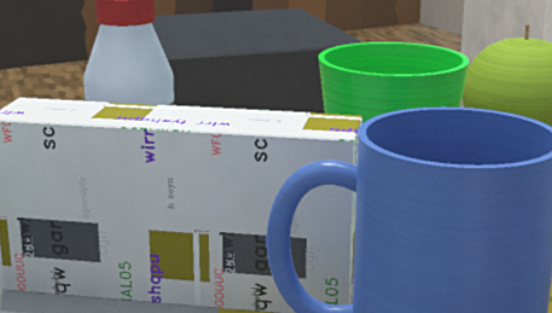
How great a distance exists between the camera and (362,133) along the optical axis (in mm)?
401

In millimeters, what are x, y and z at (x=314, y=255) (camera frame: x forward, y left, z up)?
(477, -18, -46)

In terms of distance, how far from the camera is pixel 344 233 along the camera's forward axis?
18.55 inches

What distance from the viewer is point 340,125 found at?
478 mm

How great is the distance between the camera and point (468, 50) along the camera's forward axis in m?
2.14

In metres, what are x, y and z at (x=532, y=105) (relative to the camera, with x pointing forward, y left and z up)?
(0.693, -0.172, 0.034)

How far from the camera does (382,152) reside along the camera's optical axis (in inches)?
14.91

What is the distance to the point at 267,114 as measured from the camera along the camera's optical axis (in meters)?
0.49

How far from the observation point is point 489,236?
37.1cm

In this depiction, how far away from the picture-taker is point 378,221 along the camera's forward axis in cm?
38.8

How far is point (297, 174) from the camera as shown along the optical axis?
0.41m

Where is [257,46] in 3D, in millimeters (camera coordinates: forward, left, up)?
(1846, 32, 196)

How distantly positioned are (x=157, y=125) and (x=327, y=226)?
3.60 inches
